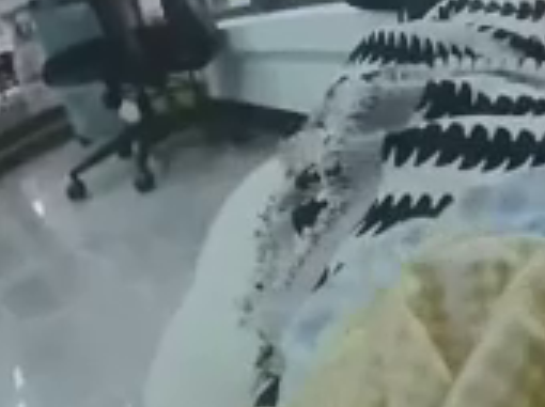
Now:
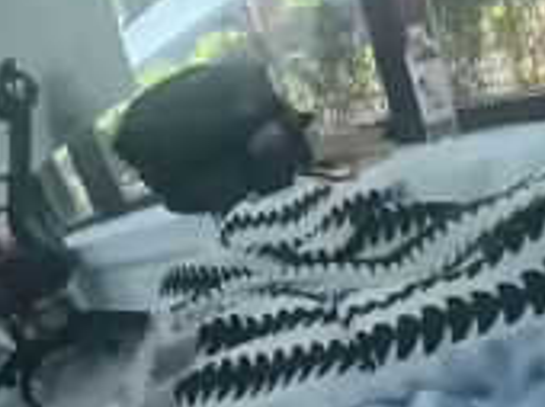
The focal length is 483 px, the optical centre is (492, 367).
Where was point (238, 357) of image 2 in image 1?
[472, 126]
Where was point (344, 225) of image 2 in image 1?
out of view
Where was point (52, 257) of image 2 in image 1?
[201, 33]
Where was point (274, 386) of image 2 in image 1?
[519, 165]
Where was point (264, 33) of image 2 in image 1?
out of view
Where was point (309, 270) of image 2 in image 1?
out of view
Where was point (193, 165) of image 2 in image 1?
out of view
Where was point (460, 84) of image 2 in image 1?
out of view
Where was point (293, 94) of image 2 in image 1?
out of view
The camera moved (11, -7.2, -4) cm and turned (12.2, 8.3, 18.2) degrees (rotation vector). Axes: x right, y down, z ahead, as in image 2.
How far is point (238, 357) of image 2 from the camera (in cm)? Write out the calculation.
Same point in image 1: (472, 126)
Lens distortion: too large to triangulate
Depth ~ 38.2 cm
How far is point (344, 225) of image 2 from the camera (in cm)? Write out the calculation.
Same point in image 1: out of view, so can't triangulate
Depth ~ 47.1 cm
